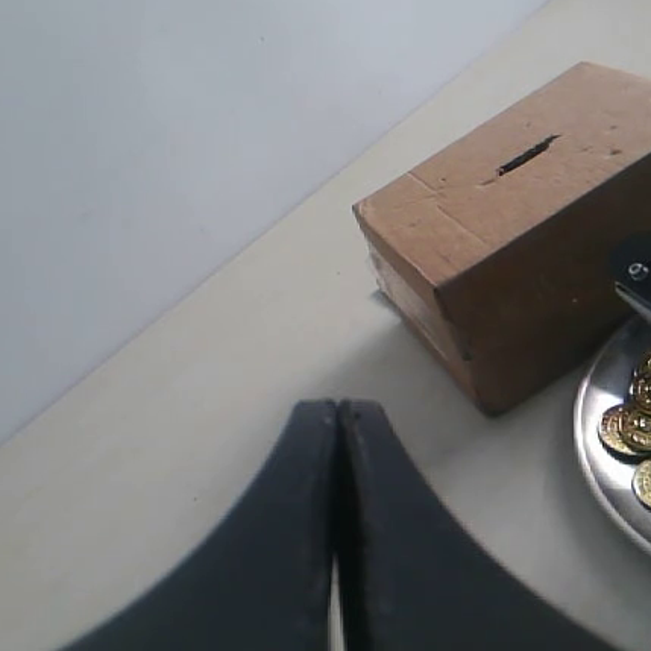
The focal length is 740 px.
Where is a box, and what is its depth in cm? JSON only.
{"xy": [489, 240], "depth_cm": 40.4}
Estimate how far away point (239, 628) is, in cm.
6.0
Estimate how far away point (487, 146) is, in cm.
48.6
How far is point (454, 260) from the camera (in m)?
0.403
